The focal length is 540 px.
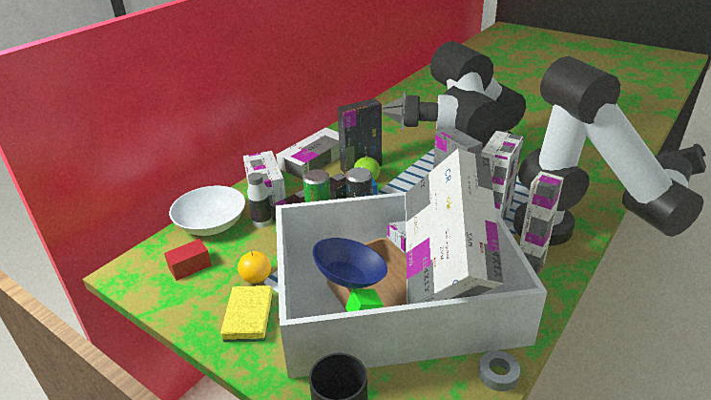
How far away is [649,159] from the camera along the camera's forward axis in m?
0.95

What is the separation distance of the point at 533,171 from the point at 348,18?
2.672 ft

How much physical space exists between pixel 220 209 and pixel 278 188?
139 mm

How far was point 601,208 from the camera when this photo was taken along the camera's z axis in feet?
3.85

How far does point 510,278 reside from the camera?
0.92 metres

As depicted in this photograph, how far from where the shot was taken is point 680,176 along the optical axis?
1022 mm

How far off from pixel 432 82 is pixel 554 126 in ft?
2.77

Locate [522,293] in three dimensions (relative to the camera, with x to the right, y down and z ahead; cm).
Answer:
(25.0, 14.0, 80.5)

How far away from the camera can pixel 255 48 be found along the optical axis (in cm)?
131.9

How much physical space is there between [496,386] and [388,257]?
0.33 m

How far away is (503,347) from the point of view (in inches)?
34.10

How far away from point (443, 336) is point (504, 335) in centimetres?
10.2

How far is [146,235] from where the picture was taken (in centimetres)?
123.1

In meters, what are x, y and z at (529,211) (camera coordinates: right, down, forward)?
(0.305, 0.020, 0.945)

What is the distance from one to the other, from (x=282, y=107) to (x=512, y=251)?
0.81 metres

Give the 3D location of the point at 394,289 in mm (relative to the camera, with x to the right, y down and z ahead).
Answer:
(71, 164, 980)

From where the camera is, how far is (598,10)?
2.04 m

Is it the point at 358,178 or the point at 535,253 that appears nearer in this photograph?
the point at 535,253

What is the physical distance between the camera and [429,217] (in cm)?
87.2
